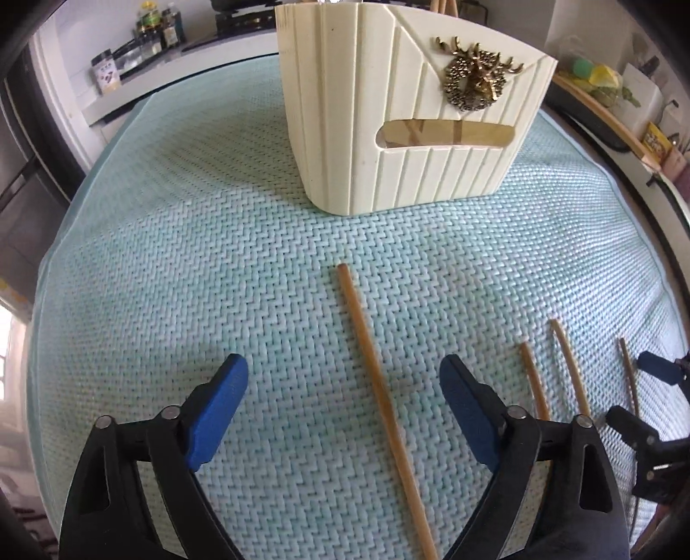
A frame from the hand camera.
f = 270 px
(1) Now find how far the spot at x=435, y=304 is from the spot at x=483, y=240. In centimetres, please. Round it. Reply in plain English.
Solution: Roughly 6 centimetres in a straight line.
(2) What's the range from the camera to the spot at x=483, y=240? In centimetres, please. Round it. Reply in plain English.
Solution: Looks like 16 centimetres.
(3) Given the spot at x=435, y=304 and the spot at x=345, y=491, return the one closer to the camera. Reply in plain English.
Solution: It's the spot at x=345, y=491.
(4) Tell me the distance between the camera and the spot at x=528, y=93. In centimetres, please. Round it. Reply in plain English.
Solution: 9 centimetres from the camera.
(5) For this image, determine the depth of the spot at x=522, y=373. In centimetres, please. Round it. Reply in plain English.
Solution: 12 centimetres, roughly.
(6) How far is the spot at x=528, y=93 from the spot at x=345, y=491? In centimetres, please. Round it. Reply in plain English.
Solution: 23 centimetres or so.
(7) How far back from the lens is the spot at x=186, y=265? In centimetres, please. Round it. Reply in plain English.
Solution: That's 15 centimetres.
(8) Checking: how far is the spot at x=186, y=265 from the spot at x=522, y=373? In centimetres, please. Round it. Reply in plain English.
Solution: 21 centimetres
